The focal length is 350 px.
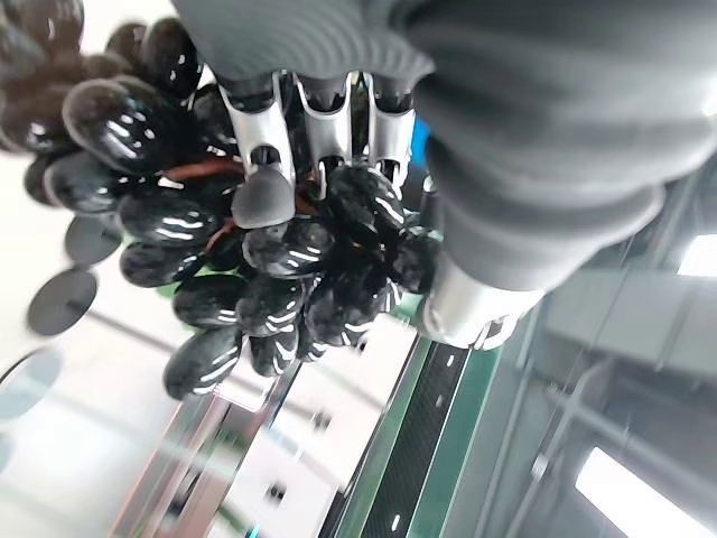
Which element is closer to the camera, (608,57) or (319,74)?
(608,57)

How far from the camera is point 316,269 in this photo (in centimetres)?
10.6

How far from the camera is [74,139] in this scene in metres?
0.108

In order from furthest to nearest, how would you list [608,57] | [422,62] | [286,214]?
1. [286,214]
2. [422,62]
3. [608,57]

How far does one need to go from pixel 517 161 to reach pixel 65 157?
141mm

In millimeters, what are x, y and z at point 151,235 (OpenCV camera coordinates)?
(-66, -16, 108)

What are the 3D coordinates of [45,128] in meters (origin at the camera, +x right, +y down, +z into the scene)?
(-0.106, -0.053, 0.115)

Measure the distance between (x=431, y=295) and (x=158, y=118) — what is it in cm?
10.1

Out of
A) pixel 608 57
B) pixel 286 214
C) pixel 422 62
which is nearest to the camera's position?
pixel 608 57

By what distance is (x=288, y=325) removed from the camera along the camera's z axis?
0.377 ft

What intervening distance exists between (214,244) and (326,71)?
7.4 cm

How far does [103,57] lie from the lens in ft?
0.409

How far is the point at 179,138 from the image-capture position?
11.7 cm

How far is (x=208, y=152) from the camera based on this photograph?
0.413 ft

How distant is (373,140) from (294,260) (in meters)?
0.076

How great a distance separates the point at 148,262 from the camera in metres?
0.118

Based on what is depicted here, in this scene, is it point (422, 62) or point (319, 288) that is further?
point (319, 288)

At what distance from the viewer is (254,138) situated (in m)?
0.105

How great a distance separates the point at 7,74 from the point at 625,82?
176 millimetres

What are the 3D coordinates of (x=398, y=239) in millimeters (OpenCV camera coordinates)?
(10, -16, 109)

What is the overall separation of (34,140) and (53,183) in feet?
0.058

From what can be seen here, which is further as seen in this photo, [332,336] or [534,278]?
[332,336]

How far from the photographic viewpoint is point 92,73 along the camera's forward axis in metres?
0.122
